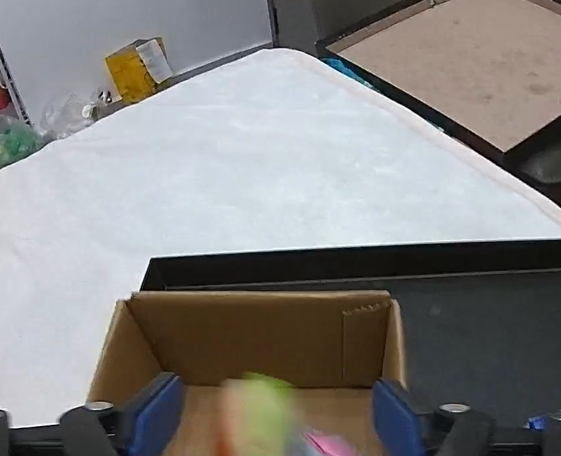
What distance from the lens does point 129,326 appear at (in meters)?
0.254

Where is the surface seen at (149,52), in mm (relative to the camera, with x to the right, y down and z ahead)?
(-377, -516, 1352)

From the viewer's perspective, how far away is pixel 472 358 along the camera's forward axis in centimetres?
30.2

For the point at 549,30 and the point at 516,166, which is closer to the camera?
the point at 516,166

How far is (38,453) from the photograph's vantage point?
0.078m

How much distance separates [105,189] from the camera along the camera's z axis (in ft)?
1.656

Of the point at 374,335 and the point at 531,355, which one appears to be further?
the point at 531,355

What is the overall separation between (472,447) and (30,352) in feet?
1.231

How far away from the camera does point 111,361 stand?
0.231 metres

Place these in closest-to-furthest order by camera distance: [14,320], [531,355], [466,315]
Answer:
[531,355], [466,315], [14,320]

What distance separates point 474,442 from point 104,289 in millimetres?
372

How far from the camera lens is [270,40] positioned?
164.8cm

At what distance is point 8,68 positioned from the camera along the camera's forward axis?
1.248 meters

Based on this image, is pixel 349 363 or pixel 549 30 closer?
pixel 349 363

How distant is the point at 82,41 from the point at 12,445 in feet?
4.827

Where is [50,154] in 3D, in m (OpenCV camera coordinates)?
(-0.293, -0.098, 0.581)

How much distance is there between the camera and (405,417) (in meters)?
0.100

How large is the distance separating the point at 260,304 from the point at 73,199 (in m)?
0.341

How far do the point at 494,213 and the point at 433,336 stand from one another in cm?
14.0

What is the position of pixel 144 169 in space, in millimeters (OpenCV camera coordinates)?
(-146, -64, 518)

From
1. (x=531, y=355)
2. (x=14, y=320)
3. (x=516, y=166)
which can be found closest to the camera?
(x=531, y=355)

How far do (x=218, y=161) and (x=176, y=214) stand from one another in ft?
0.273

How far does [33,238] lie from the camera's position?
0.464 m
